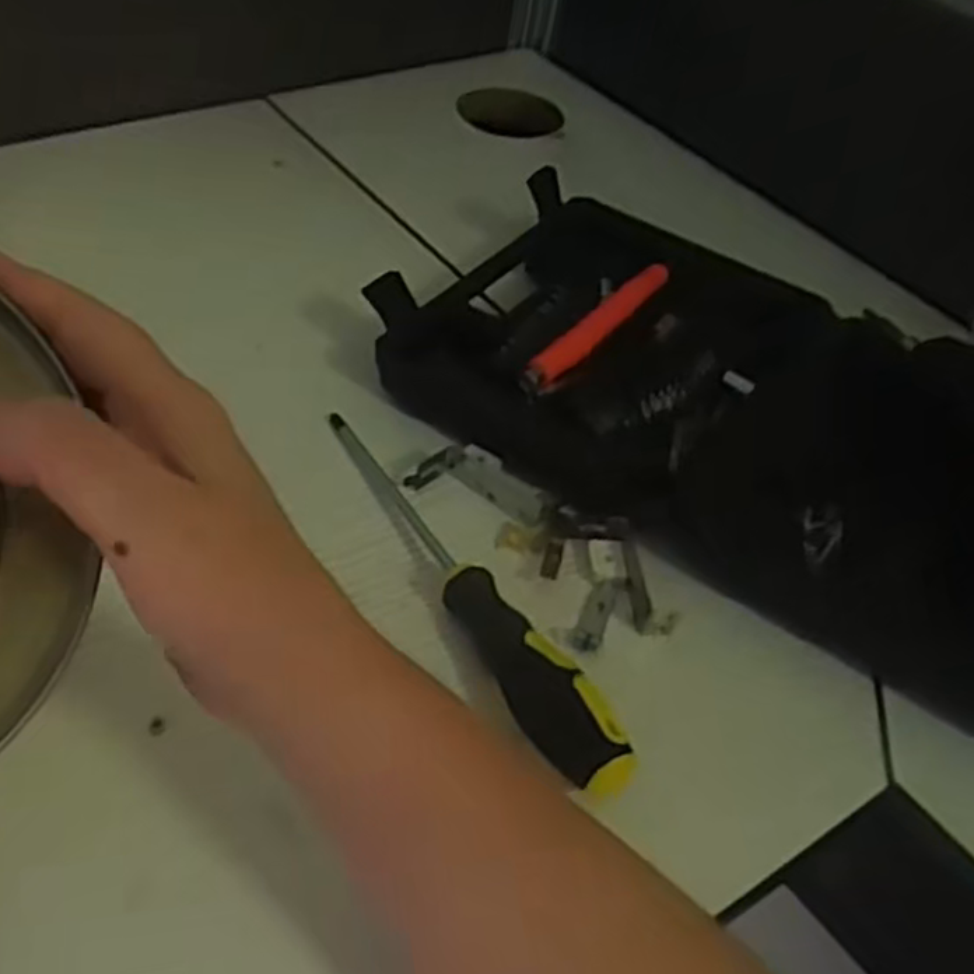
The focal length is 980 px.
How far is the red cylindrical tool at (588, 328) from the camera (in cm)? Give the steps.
Opposite edges: (529, 386), (662, 264)
Actual size across the view: about 9.4 cm
Size in pixels = sqrt((662 - 529)^2 + (386 - 264)^2) = 180 px
Distance from the camera = focal length * actual size / size in pixels = 980 * 9.4 / 180 = 51.2 cm
